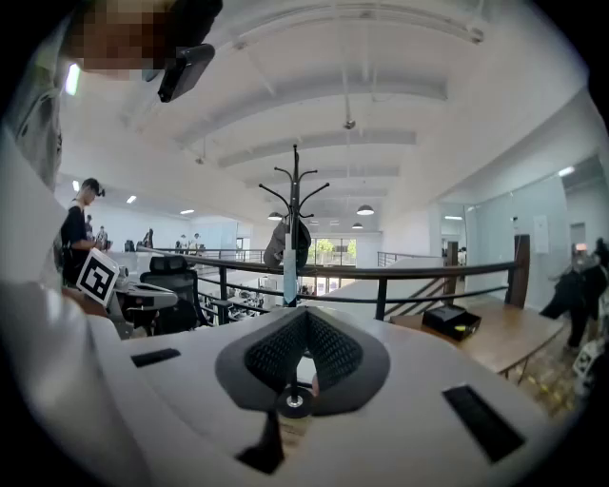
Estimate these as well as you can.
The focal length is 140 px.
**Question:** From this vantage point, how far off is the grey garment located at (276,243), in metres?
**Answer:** I'd say 0.782 m.

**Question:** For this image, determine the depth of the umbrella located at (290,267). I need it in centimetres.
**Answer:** That's 70.2 cm.

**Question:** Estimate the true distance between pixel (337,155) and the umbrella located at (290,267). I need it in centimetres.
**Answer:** Close to 391.8 cm.

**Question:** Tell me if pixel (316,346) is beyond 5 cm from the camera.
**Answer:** yes

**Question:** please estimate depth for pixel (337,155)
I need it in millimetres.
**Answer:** It's about 3600 mm away.

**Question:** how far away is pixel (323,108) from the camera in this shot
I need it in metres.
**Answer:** The camera is 2.180 m from pixel (323,108).

